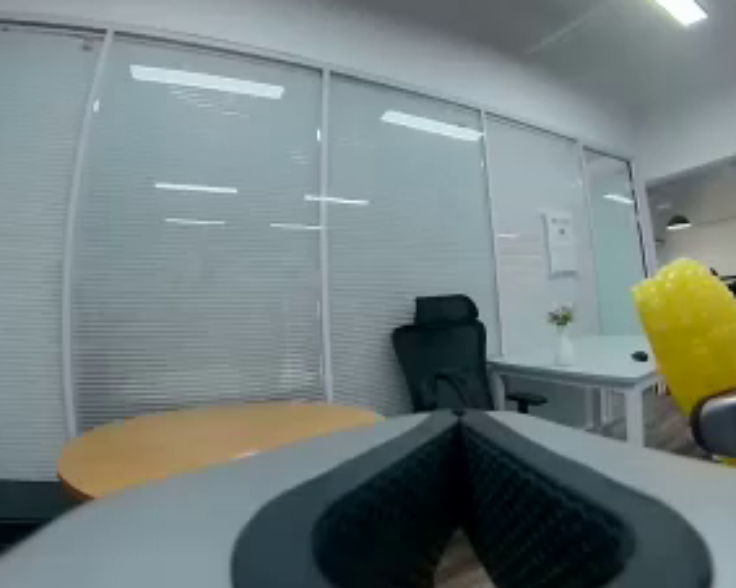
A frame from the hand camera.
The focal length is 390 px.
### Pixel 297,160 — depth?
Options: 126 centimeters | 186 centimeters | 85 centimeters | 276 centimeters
186 centimeters

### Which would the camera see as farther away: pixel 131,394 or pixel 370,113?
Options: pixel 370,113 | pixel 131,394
pixel 370,113

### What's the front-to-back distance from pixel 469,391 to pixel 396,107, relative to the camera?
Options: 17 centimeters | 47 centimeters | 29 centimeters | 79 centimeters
29 centimeters

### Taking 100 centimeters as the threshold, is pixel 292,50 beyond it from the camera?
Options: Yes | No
Yes

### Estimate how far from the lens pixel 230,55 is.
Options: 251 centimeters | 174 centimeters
174 centimeters

